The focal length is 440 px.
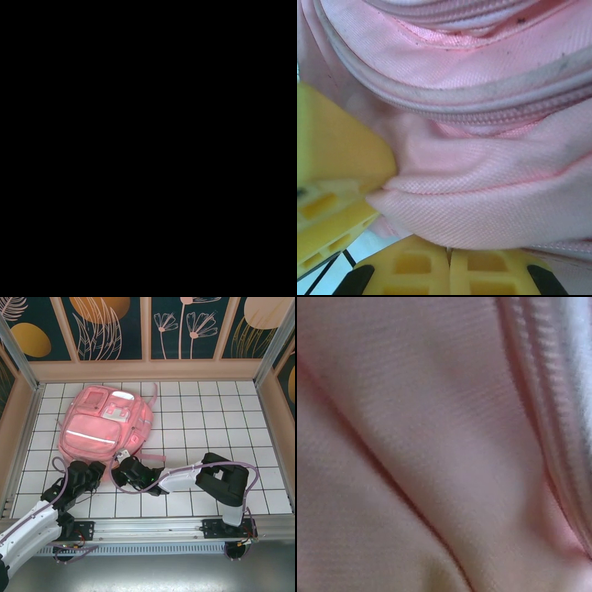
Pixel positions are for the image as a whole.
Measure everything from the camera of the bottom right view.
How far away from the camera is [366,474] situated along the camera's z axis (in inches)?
3.09

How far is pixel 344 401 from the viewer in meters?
0.074

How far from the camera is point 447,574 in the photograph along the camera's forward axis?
84mm

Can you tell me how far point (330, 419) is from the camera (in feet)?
0.247

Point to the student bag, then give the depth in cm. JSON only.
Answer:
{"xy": [361, 429], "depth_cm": 7.6}

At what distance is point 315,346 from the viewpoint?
71 millimetres

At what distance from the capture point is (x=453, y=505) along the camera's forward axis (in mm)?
82

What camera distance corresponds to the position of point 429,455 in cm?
8.0

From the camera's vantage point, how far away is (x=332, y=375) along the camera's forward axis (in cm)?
7.3

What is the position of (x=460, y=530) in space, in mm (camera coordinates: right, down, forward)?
(3, 17, 84)

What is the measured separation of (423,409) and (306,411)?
2.0 centimetres

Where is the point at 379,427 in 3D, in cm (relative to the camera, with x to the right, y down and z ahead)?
(-1.1, -0.3, 7.6)

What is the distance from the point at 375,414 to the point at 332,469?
0.012m
